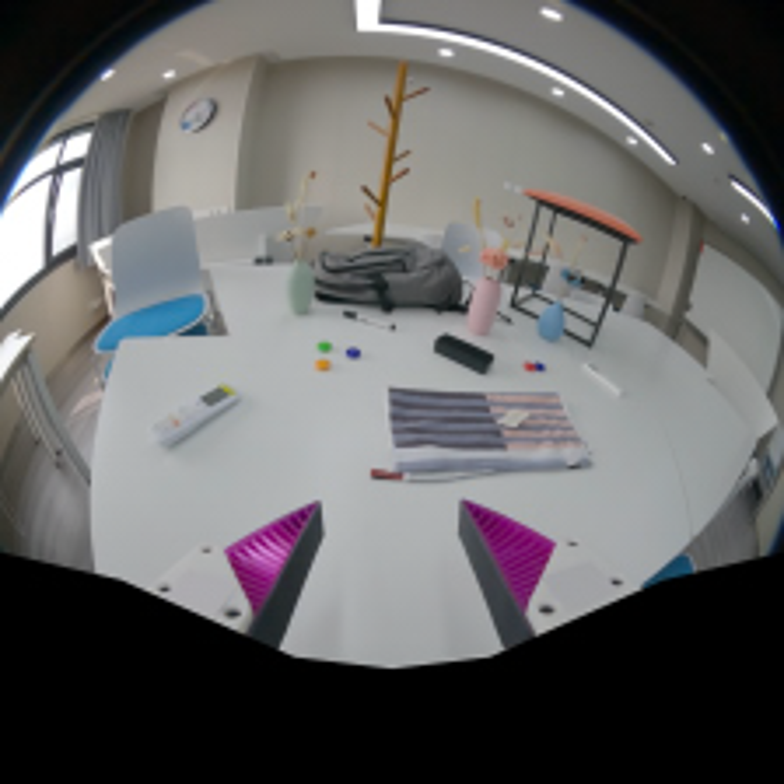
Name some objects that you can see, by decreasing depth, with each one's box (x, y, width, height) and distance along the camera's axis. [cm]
blue and white chair: [620, 290, 28, 28], 255.8 cm
blue and white chair: [441, 224, 42, 56], 162.9 cm
blue vase: [539, 301, 25, 42], 82.1 cm
gray backpack: [315, 242, 151, 70], 81.6 cm
pink vase: [469, 276, 31, 60], 73.3 cm
green vase: [287, 259, 28, 56], 69.7 cm
striped cloth bag: [388, 388, 204, 84], 46.3 cm
white remote control: [154, 385, 84, 63], 42.5 cm

